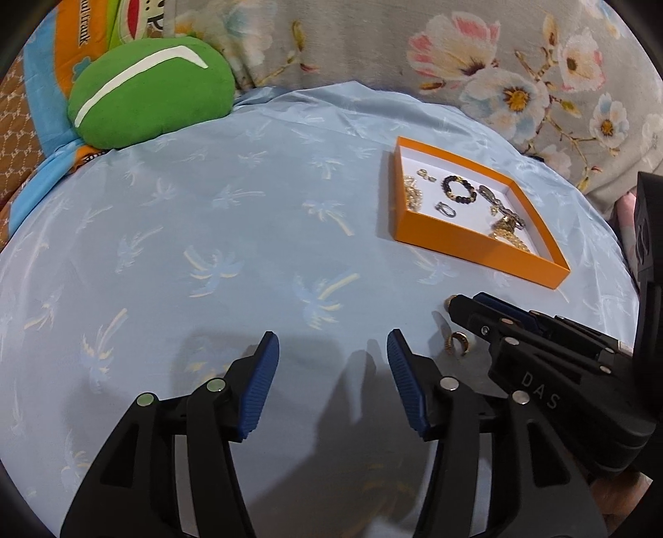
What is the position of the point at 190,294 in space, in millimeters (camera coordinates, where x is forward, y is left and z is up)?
(144, 90, -16)

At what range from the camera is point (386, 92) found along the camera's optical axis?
412mm

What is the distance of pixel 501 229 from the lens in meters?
0.24

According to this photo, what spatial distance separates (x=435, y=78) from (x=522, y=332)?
52.3 cm

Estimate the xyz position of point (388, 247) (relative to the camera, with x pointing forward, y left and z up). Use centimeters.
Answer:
(20.2, -4.6, 1.7)

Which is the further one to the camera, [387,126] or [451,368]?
[387,126]

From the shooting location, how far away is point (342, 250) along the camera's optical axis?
191 mm

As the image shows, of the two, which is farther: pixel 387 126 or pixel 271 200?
pixel 387 126

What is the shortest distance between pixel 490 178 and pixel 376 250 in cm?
28.1

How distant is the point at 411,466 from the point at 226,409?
0.317 feet

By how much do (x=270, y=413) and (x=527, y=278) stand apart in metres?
0.25

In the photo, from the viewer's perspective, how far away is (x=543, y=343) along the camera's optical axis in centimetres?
8.0

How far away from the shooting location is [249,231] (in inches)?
7.45

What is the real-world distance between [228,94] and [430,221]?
1.535ft

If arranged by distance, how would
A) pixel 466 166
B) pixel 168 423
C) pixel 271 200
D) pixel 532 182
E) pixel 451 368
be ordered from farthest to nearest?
pixel 532 182, pixel 466 166, pixel 271 200, pixel 451 368, pixel 168 423

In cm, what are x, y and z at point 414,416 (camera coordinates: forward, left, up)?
(6.7, -2.6, -4.6)

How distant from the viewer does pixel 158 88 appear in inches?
10.82

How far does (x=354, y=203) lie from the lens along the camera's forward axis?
0.24 metres

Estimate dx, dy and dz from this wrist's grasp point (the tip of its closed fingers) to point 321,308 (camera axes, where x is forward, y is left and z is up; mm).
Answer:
(24, 6, 11)

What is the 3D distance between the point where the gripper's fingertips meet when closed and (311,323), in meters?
0.02

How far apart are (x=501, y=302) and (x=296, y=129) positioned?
1.127 ft

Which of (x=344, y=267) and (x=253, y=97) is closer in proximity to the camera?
(x=344, y=267)

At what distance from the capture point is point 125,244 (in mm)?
161

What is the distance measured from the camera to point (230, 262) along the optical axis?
0.17 m

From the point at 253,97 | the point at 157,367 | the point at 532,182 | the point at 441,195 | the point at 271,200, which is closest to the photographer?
the point at 157,367

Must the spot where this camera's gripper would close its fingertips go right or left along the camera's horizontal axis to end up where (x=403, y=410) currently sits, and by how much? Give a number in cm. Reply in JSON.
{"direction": "right", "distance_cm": 3.8}

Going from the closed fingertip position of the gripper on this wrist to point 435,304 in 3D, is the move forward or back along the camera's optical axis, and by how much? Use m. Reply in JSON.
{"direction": "forward", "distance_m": 0.039}
